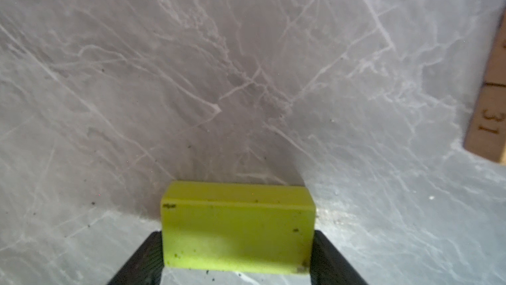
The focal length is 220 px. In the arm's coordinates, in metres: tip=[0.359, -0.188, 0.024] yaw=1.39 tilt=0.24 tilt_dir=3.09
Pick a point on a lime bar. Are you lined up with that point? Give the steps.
Lime bar: pixel (241, 227)
Spot straight below the gripper: (234, 246)
Error right in the picture ≈ 0.003 m
Error up in the picture ≈ 0.013 m
Picture right, in the arm's axes = (cos(yaw), sin(yaw)) = (cos(1.39), sin(1.39)) = (0.180, 0.984)
Picture up, in the arm's axes = (-sin(yaw), cos(yaw)) = (-0.984, 0.180)
Move = error right · picture right + error up · picture up = 0.003 · (0.180, 0.984) + 0.013 · (-0.984, 0.180) = (-0.012, 0.005) m
Target = tip + move = (0.359, -0.188) + (-0.012, 0.005) = (0.347, -0.183) m
Distance to move = √((-0.012)² + 0.005²) = 0.013 m
Lined up (within 0.02 m)? 0.013 < 0.02, so yes
